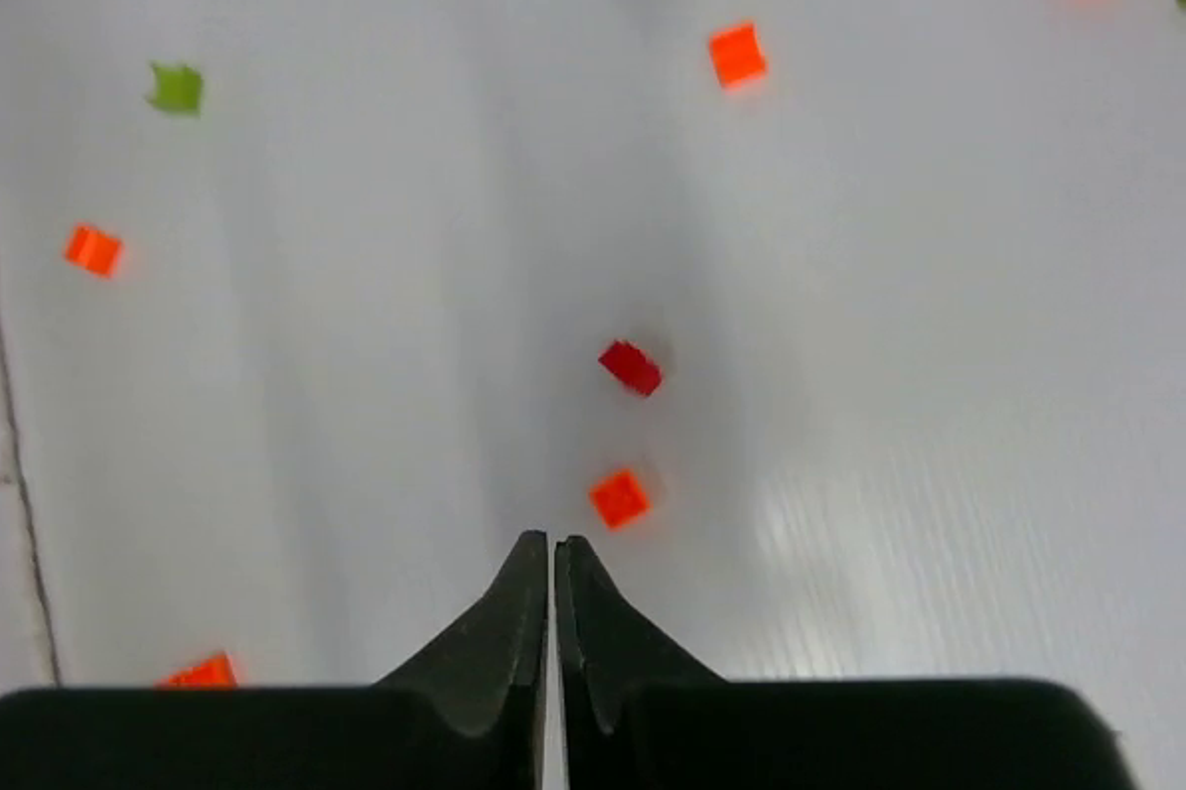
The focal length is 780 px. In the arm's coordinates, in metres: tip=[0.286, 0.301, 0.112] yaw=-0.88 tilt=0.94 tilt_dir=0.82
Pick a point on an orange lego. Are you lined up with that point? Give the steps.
Orange lego: at (734, 50)
Spot straight below the gripper: (621, 526)
Gap right in the image ≈ 0.043 m
Gap up in the image ≈ 0.167 m
Image right, in the arm's axes = (cos(yaw), sin(yaw)) = (cos(-0.88), sin(-0.88)) = (0.637, -0.771)
Image up, in the arm's axes = (-sin(yaw), cos(yaw)) = (0.771, 0.637)
Move = gap right * image right + gap up * image up = 0.043 * (0.637, -0.771) + 0.167 * (0.771, 0.637) = (0.156, 0.073) m
Target = tip + move = (0.286, 0.301) + (0.156, 0.073) = (0.442, 0.374) m
Length of the move = sqrt(0.156^2 + 0.073^2) = 0.172 m
Lined up (within 0.02 m)? 0.172 >= 0.02, so no
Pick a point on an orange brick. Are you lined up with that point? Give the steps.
Orange brick: at (618, 497)
Spot straight below the gripper: (621, 526)
Gap right in the image ≈ 0.000 m
Gap up in the image ≈ 0.010 m
Image right, in the arm's axes = (cos(yaw), sin(yaw)) = (cos(-0.88), sin(-0.88)) = (0.637, -0.771)
Image up, in the arm's axes = (-sin(yaw), cos(yaw)) = (0.771, 0.637)
Move = gap right * image right + gap up * image up = 0.000 * (0.637, -0.771) + 0.010 * (0.771, 0.637) = (0.008, 0.006) m
Target = tip + move = (0.286, 0.301) + (0.008, 0.006) = (0.294, 0.307) m
Length of the move = sqrt(0.008^2 + 0.006^2) = 0.010 m
Lined up (within 0.02 m)? 0.010 < 0.02, so yes
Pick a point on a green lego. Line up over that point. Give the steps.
Green lego: at (177, 82)
Spot straight below the gripper: (621, 526)
Gap right in the image ≈ -0.177 m
Gap up in the image ≈ 0.180 m
Image right, in the arm's axes = (cos(yaw), sin(yaw)) = (cos(-0.88), sin(-0.88)) = (0.637, -0.771)
Image up, in the arm's axes = (-sin(yaw), cos(yaw)) = (0.771, 0.637)
Move = gap right * image right + gap up * image up = -0.177 * (0.637, -0.771) + 0.180 * (0.771, 0.637) = (0.026, 0.251) m
Target = tip + move = (0.286, 0.301) + (0.026, 0.251) = (0.312, 0.552) m
Length of the move = sqrt(0.026^2 + 0.251^2) = 0.252 m
Lined up before moving (within 0.02 m)? 0.252 >= 0.02, so no
